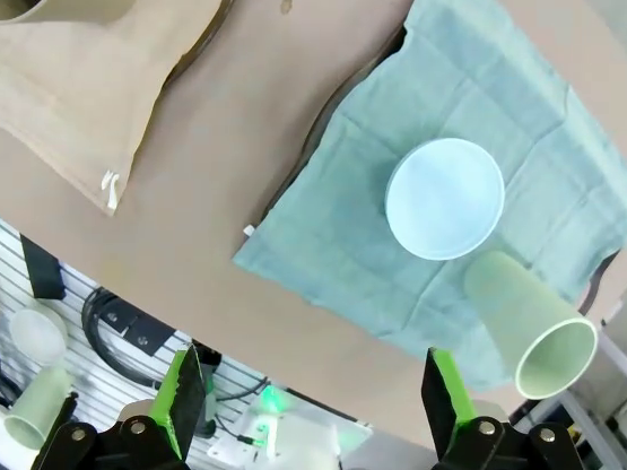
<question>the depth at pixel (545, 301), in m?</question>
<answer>0.313 m</answer>
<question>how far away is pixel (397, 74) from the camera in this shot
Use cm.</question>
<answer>34.8 cm</answer>
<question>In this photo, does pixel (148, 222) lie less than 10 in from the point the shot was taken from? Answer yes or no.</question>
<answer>no</answer>
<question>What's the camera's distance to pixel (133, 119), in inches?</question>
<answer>13.7 in</answer>
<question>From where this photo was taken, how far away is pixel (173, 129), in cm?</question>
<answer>36.9 cm</answer>
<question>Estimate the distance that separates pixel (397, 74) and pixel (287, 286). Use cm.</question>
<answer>24.5 cm</answer>
